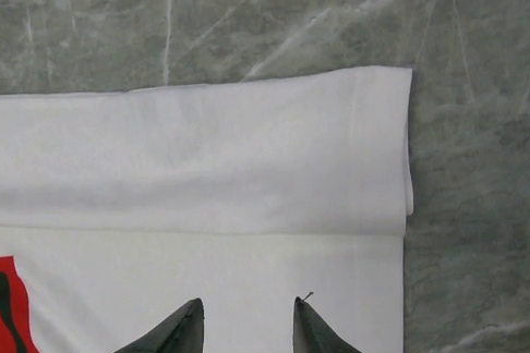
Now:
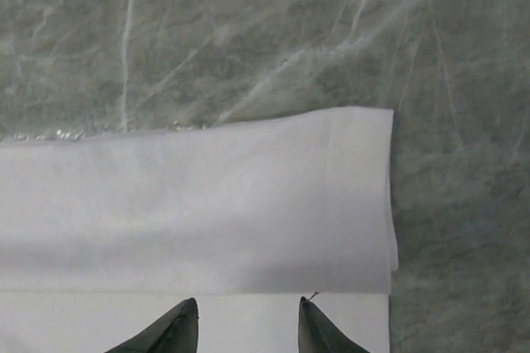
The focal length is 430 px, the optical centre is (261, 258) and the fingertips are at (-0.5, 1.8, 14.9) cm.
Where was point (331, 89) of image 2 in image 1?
[354, 43]
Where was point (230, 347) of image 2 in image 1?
[255, 286]
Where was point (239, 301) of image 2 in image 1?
[265, 241]
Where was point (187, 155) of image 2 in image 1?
[223, 107]
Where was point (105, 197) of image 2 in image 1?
[146, 145]
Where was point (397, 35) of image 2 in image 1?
out of view
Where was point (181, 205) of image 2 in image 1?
[215, 154]
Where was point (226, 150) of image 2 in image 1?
[258, 104]
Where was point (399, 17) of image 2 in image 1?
out of view
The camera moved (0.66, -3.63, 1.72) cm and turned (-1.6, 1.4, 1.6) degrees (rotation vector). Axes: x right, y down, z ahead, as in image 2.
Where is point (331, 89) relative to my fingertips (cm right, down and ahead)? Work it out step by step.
Same point in image 1: (354, 43)
Lens distortion: small
Without the rotation = (354, 43) rotated by (1.6, -1.4, -1.6) degrees = (338, 26)
Shift in y = 26 - 89 = -63 px
Pixels from centre = 26 - 258 = -232 px
Depth = (focal length · move down - pixels from centre · move ahead) / shift = (430 · (-3.63) - (-232) · 1.72) / (-63) = (-1560.9 - (-399.04)) / (-63) = -1161.86 / (-63) = 18.4 cm
Right of the camera = (x - centre x) · depth / focal length = (331 - 261) · 18.4 / 430 = 3.0 cm
Down from the camera = (y - centre y) · depth / focal length = (89 - 258) · 18.4 / 430 = -7.2 cm
Offset = (right, down, depth) - fingertips = (3.0, -7.2, 18.4) - (-0.5, 1.8, 14.9) = (3.5, -9.0, 3.5) cm
Would closing now pinch that exact spot? no
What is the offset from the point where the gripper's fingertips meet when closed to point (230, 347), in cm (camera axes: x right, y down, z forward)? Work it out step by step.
Same point in image 1: (255, 286)
Lens distortion: small
Without the rotation = (255, 286) rotated by (1.6, -1.4, -1.6) degrees = (245, 274)
Shift in y = 274 - 347 = -73 px
Pixels from centre = 274 - 258 = 16 px
Depth = (focal length · move down - pixels from centre · move ahead) / shift = (430 · (-3.63) - 16 · 1.72) / (-73) = (-1560.9 - 27.52) / (-73) = -1588.42 / (-73) = 21.8 cm
Right of the camera = (x - centre x) · depth / focal length = (230 - 261) · 21.8 / 430 = -1.6 cm
Down from the camera = (y - centre y) · depth / focal length = (347 - 258) · 21.8 / 430 = 4.5 cm
Offset = (right, down, depth) - fingertips = (-1.6, 4.5, 21.8) - (-0.5, 1.8, 14.9) = (-1.1, 2.7, 6.9) cm
Would closing now pinch that exact spot? no
